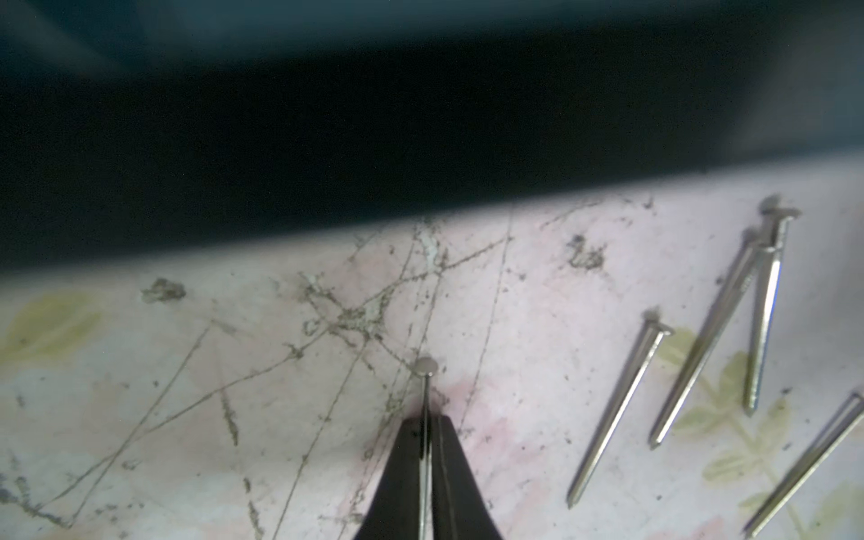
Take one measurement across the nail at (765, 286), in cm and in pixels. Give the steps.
Real size ~ 5.8 cm
Endpoints: (745, 380), (783, 208)
Size in the image = sqrt((783 - 745)**2 + (380 - 208)**2) = 176 px
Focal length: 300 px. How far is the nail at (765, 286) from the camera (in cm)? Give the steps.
Depth = focal length * real size / size in the image = 300 * 5.8 / 176 = 9.9 cm
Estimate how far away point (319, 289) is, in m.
0.080
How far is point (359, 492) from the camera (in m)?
0.101
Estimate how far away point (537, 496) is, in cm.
11.2
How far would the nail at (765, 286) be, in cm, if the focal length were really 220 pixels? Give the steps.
Depth = focal length * real size / size in the image = 220 * 5.8 / 176 = 7.2 cm
